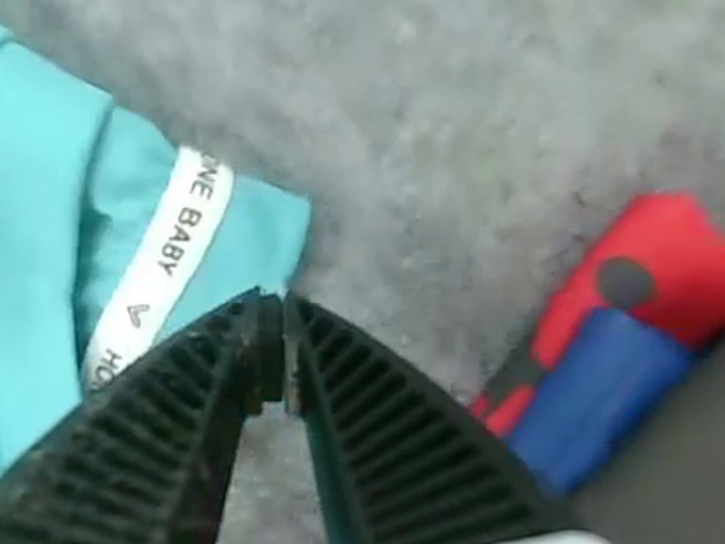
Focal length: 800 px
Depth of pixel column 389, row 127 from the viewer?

14.0 cm.

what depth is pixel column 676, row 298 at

13.9 cm.

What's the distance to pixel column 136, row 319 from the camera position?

14.1 cm.

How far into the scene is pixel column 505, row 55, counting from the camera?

13.6 cm.

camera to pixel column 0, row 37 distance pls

12.1 cm.

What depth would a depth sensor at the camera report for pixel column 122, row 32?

12.9 cm.

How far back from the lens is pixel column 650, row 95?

14.1 cm.

